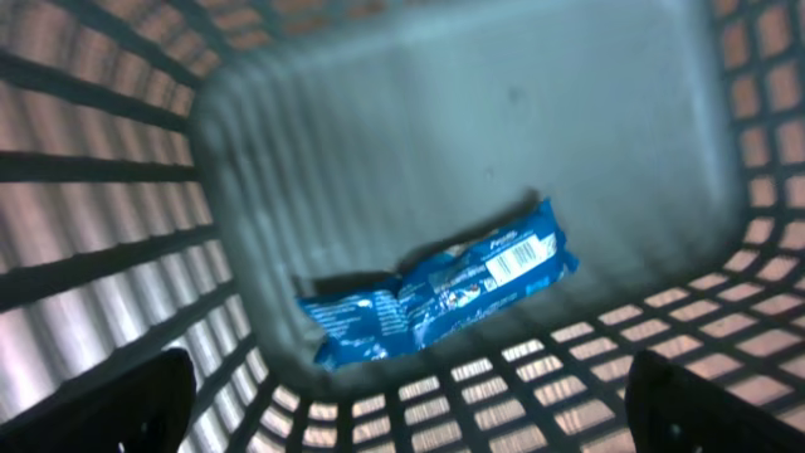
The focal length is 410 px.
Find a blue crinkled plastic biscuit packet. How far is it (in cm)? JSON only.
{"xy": [384, 321], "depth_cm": 25.8}
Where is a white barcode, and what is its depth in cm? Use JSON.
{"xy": [532, 251], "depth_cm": 26.6}
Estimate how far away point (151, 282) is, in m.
0.18
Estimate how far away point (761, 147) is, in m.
0.27
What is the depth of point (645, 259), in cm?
30.0
